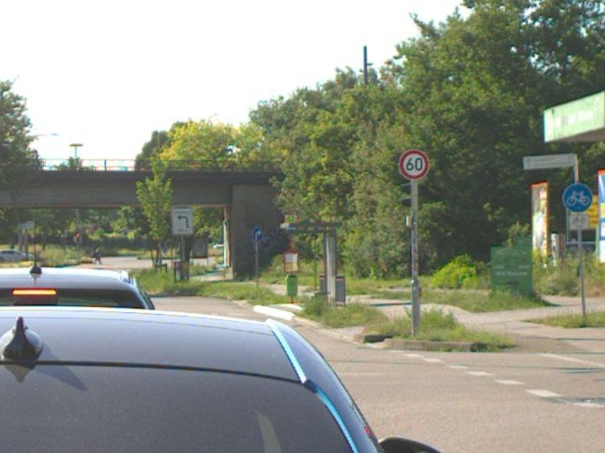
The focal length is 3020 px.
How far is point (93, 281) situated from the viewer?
15.6 metres

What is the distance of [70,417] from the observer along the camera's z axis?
495 cm

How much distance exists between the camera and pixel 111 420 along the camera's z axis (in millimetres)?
5149

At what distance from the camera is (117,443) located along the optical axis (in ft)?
15.4
